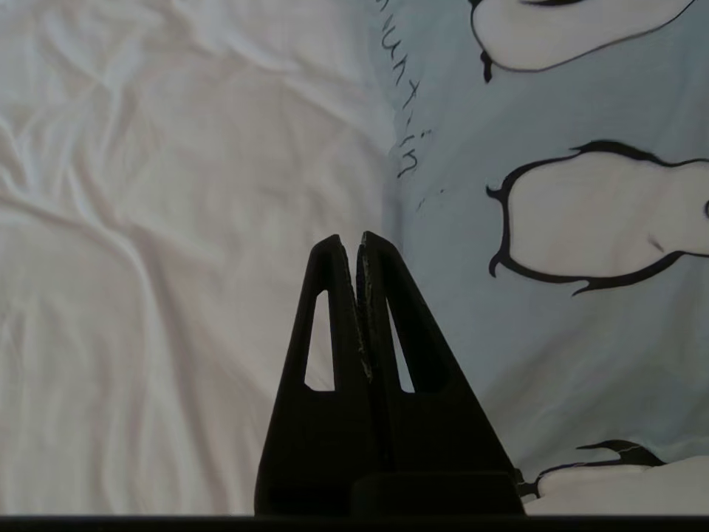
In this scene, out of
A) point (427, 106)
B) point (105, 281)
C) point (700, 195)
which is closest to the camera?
point (700, 195)

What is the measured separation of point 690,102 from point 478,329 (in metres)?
0.137

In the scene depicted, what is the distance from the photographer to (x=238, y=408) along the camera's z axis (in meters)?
0.320

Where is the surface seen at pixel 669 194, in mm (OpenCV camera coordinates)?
(137, -31, 217)

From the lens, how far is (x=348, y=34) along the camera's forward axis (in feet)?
1.384

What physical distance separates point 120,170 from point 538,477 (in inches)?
14.29

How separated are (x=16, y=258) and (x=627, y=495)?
0.465 metres

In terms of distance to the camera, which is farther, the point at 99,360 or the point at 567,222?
the point at 99,360

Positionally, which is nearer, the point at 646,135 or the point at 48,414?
the point at 646,135

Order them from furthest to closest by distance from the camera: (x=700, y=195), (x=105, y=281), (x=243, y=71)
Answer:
1. (x=243, y=71)
2. (x=105, y=281)
3. (x=700, y=195)

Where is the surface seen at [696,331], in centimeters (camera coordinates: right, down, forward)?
(15.1, 2.9, 22.2)

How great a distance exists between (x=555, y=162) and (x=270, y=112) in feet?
0.794

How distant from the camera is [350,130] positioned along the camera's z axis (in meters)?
0.391

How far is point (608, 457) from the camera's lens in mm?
253

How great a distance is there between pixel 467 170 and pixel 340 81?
0.194 m

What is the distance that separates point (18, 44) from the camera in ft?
1.345

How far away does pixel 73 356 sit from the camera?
32.7cm

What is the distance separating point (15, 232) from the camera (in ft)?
1.164

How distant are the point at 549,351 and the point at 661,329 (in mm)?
48

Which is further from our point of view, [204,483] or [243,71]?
[243,71]

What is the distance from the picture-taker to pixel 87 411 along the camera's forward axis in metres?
0.317

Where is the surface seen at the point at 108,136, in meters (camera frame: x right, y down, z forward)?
(-0.207, -0.108, 0.384)

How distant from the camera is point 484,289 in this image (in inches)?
9.43
